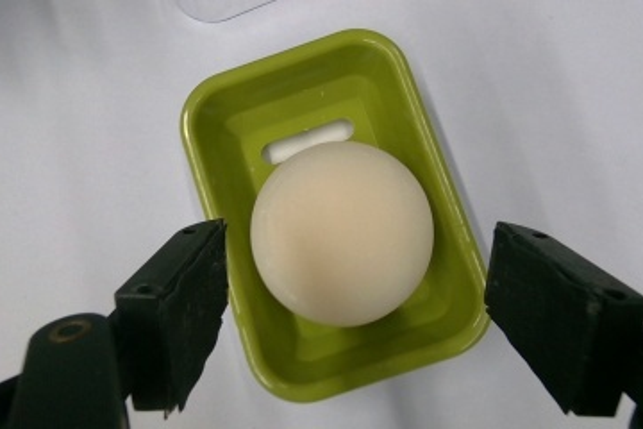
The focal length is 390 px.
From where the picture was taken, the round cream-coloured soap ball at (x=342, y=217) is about 13.1 cm away.
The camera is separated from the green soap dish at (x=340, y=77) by 16.7 cm.
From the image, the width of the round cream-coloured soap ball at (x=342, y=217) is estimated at 6.2 cm.
